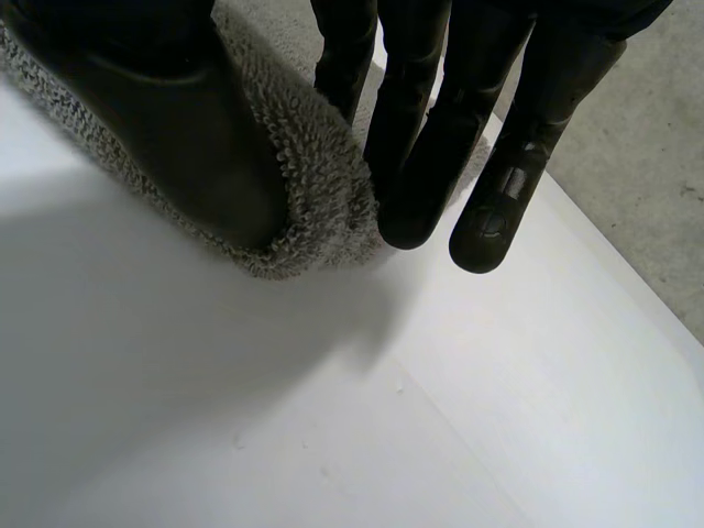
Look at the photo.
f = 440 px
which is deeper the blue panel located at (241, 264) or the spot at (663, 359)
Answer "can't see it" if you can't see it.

can't see it

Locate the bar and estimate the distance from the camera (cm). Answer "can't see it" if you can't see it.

can't see it

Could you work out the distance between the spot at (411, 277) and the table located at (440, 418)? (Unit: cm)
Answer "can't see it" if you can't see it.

Around 6.2 centimetres.

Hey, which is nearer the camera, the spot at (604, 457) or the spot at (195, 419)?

The spot at (195, 419).

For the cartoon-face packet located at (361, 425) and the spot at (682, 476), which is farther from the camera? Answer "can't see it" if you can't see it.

can't see it

